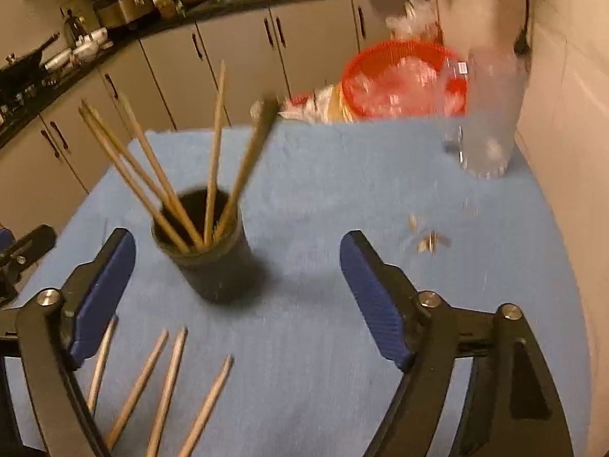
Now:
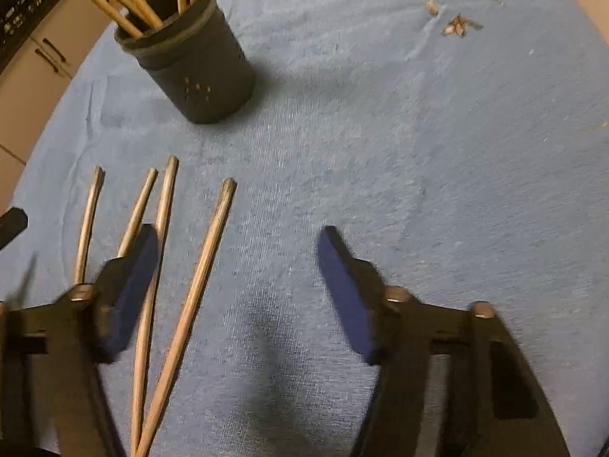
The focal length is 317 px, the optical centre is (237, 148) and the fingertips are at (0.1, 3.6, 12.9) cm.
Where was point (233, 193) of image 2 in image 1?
[230, 368]
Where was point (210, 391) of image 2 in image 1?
out of view
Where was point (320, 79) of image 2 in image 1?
[309, 286]
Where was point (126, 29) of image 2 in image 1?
[163, 227]
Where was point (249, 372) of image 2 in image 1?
out of view
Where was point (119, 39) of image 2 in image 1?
[157, 240]
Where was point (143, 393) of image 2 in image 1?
out of view
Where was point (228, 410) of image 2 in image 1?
out of view
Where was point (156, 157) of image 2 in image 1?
[168, 319]
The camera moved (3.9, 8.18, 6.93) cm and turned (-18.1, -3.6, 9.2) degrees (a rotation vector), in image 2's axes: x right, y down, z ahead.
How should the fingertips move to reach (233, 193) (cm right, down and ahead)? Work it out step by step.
In image 1: (230, 368)
Lens distortion: too large to triangulate
Depth ≈ 21.7 cm
Right of the camera = (x − centre x) × depth / focal length = (233 − 237) × 21.7 / 317 = -0.3 cm
Down from the camera = (y − centre y) × depth / focal length = (193 − 148) × 21.7 / 317 = 3.1 cm
Offset = (right, down, depth) − fingertips = (-0.3, 3.1, 21.7) − (0.1, 3.6, 12.9) = (-0.4, -0.5, 8.8) cm
Is that point where the fingertips would close? no
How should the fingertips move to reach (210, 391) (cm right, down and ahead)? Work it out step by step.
In image 1: out of view, so can't triangulate
Depth ≈ 14.4 cm
Right of the camera ≈ -1.6 cm
Down from the camera ≈ 14.2 cm
Offset = (right, down, depth) − fingertips = (-1.6, 14.2, 14.4) − (0.1, 3.6, 12.9) = (-1.7, 10.6, 1.5) cm
Is that point where the fingertips would close? no
